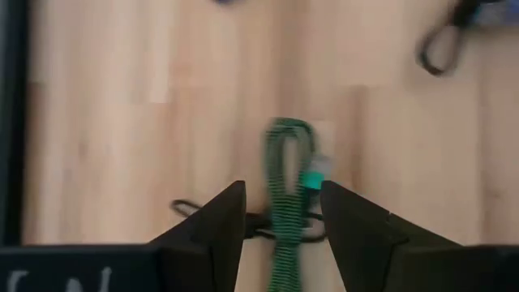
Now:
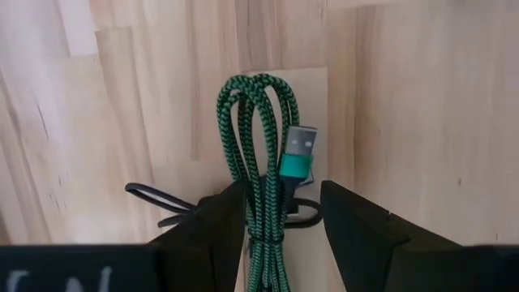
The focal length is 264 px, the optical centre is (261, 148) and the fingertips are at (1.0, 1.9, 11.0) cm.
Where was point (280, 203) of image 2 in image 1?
[300, 210]
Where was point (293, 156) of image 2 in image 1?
[312, 172]
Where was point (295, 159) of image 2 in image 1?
[313, 175]
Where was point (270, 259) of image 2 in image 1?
[286, 263]
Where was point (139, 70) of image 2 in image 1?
[198, 117]
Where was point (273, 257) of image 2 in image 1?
[289, 260]
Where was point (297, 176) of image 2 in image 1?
[313, 187]
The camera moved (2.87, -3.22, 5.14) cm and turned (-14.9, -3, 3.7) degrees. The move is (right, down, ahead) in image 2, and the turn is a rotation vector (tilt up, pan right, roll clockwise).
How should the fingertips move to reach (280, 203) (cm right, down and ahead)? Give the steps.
Match in image 1: (300, 210)
Lens distortion: small
Corrected for the turn = (300, 210) rotated by (14.9, 3, -3.7) degrees = (315, 137)
Shift in y = 137 − 203 = -66 px
Pixels from centre = 137 − 148 = -11 px
Depth = (focal length × move down − pixels from centre × move ahead) ÷ shift = (264 × (-3.22) − (-11) × 5.14) ÷ (-66) = (-850.08 − (-56.54)) ÷ (-66) = -793.54 ÷ (-66) = 12.0 cm
Right of the camera = (x − centre x) × depth ÷ focal length = (280 − 261) × 12.0 ÷ 264 = 0.9 cm
Down from the camera = (y − centre y) × depth ÷ focal length = (203 − 148) × 12.0 ÷ 264 = 2.5 cm
Offset = (right, down, depth) − fingertips = (0.9, 2.5, 12.0) − (1.0, 1.9, 11.0) = (-0.1, 0.6, 1.0) cm
Is that point where the fingertips would close? maybe
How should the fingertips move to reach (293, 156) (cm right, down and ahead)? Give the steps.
Match in image 1: (312, 172)
Lens distortion: small
Corrected for the turn = (312, 172) rotated by (14.9, 3, -3.7) degrees = (326, 99)
Shift in y = 99 − 156 = -57 px
Pixels from centre = 99 − 148 = -49 px
Depth = (focal length × move down − pixels from centre × move ahead) ÷ shift = (264 × (-3.22) − (-49) × 5.14) ÷ (-57) = (-850.08 − (-251.86)) ÷ (-57) = -598.22 ÷ (-57) = 10.5 cm
Right of the camera = (x − centre x) × depth ÷ focal length = (293 − 261) × 10.5 ÷ 264 = 1.3 cm
Down from the camera = (y − centre y) × depth ÷ focal length = (156 − 148) × 10.5 ÷ 264 = 0.3 cm
Offset = (right, down, depth) − fingertips = (1.3, 0.3, 10.5) − (1.0, 1.9, 11.0) = (0.3, -1.6, -0.5) cm
Is that point where the fingertips would close? maybe
